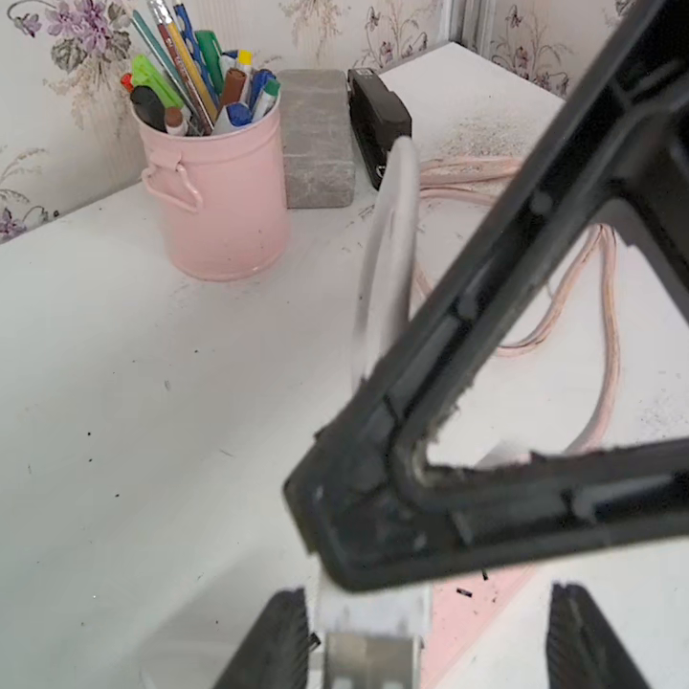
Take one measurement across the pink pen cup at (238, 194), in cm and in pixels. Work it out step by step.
Actual size ≈ 8.1 cm
Opposite edges: (160, 204), (284, 189)
Size in the image = √((284 - 160)² + (204 - 189)²) = 125 px
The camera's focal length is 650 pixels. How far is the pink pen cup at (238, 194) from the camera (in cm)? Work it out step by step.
Depth = focal length × actual size / size in the image = 650 × 8.1 / 125 = 42.1 cm
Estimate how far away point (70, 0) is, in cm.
47.3
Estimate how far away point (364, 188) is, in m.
0.557
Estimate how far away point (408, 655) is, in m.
0.080
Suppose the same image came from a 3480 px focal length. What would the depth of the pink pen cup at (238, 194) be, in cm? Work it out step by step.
Depth = focal length × actual size / size in the image = 3480 × 8.1 / 125 = 225.5 cm
